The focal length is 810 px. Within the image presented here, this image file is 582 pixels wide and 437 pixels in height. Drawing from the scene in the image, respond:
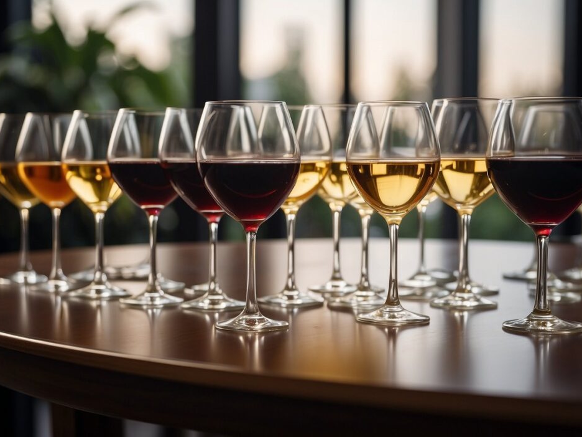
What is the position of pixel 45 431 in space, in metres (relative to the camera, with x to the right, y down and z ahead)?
(-1.03, 0.89, 3.39)

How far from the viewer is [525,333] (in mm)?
1011

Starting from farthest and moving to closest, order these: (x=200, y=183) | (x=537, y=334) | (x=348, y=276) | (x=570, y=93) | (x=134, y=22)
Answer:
1. (x=134, y=22)
2. (x=570, y=93)
3. (x=348, y=276)
4. (x=200, y=183)
5. (x=537, y=334)

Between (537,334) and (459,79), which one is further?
(459,79)

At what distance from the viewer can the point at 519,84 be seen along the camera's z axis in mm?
4392

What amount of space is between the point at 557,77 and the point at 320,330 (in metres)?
3.63

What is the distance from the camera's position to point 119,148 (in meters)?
1.32

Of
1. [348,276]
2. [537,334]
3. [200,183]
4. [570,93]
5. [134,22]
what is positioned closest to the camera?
[537,334]

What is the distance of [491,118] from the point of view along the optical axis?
51.1 inches

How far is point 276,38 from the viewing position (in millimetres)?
4938

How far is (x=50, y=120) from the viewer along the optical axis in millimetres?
1534

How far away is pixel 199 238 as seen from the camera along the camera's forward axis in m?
5.17

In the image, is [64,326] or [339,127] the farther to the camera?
[339,127]

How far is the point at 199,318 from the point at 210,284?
0.34 ft

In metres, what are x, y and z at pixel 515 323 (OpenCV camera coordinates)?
(0.29, 0.14, 1.05)

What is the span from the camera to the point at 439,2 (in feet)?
14.9

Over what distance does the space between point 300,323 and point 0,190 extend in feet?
2.74

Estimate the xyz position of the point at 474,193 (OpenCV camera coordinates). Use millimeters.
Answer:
(279, -37, 1227)

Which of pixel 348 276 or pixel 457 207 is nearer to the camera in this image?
pixel 457 207

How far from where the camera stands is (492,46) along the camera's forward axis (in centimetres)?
446

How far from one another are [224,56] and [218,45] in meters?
0.08

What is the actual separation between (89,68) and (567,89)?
2.68m

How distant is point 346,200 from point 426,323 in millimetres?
346
